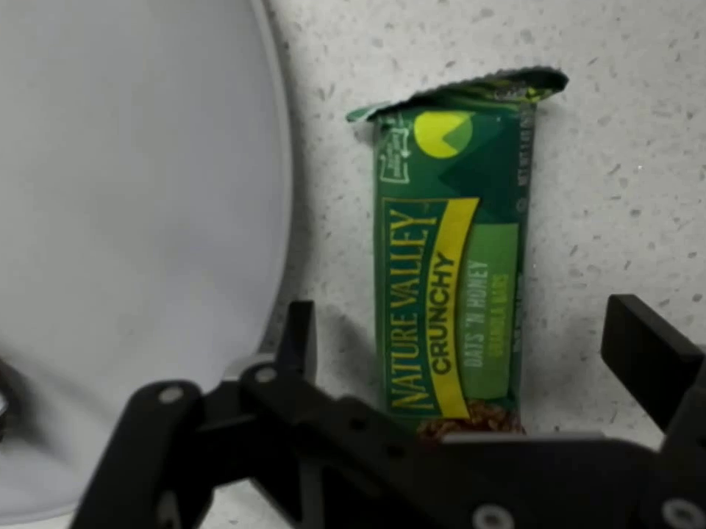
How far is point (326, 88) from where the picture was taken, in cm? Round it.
15 cm.
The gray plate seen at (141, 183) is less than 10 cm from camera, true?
No.
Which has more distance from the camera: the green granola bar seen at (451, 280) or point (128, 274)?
Point (128, 274).
